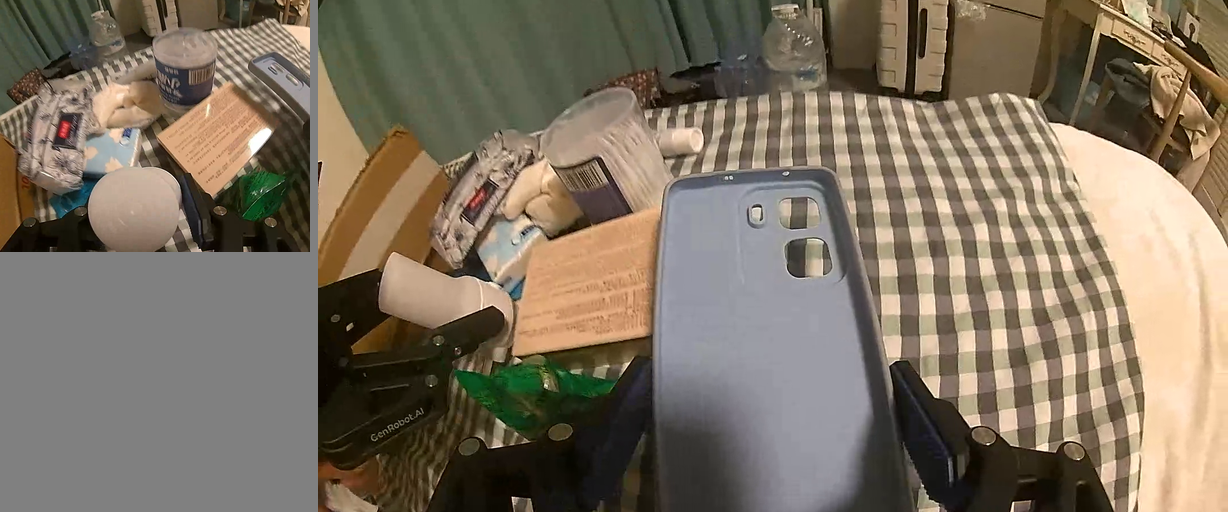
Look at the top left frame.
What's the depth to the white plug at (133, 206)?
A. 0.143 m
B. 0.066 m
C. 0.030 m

B. 0.066 m

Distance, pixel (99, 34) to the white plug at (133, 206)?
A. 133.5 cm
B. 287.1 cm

A. 133.5 cm

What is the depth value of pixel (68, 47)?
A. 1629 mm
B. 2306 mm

A. 1629 mm

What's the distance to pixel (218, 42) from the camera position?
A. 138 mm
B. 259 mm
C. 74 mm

B. 259 mm

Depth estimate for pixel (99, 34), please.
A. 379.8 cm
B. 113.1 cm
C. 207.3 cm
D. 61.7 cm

B. 113.1 cm

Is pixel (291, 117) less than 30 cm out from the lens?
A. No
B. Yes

B. Yes

